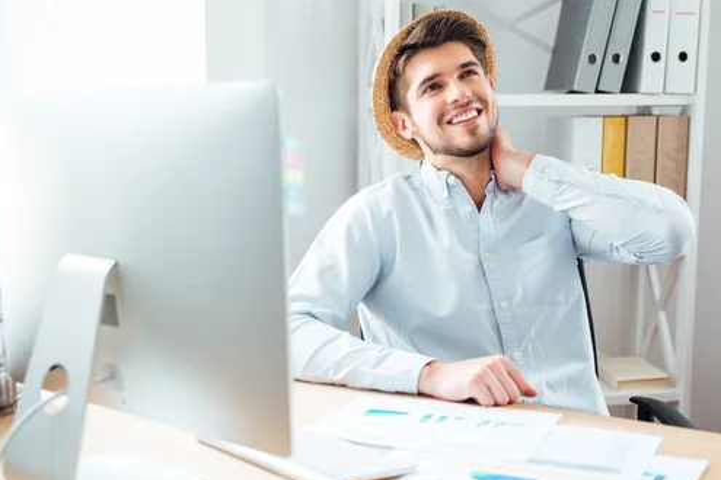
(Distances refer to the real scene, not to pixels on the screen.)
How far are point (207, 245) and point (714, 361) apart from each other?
2382 mm

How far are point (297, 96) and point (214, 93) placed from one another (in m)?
1.59

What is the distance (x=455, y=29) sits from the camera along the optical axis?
1.83 meters

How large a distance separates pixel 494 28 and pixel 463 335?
1220 millimetres

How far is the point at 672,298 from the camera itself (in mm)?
2585

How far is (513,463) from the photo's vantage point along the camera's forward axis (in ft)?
3.66

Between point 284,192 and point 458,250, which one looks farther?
point 458,250

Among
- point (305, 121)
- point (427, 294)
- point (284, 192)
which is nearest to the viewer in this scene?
point (284, 192)

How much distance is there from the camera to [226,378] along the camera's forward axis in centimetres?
94

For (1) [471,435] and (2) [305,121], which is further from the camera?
(2) [305,121]

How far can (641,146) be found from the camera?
2.39 metres

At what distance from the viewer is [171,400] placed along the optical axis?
995mm

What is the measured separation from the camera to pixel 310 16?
98.0 inches

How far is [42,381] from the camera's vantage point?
1030mm

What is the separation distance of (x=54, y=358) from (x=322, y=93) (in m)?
1.65

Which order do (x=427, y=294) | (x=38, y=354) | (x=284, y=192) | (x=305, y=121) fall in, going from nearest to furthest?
1. (x=284, y=192)
2. (x=38, y=354)
3. (x=427, y=294)
4. (x=305, y=121)

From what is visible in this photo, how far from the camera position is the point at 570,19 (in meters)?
2.41

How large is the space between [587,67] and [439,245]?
85 centimetres

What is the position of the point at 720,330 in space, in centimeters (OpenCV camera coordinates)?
(116, 29, 285)

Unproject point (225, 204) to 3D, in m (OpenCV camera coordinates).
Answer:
(-0.14, -0.04, 0.90)

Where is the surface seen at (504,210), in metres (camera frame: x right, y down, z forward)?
(0.29, -0.06, 1.79)

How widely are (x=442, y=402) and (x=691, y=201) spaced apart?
1.35m

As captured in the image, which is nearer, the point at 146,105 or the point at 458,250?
the point at 146,105
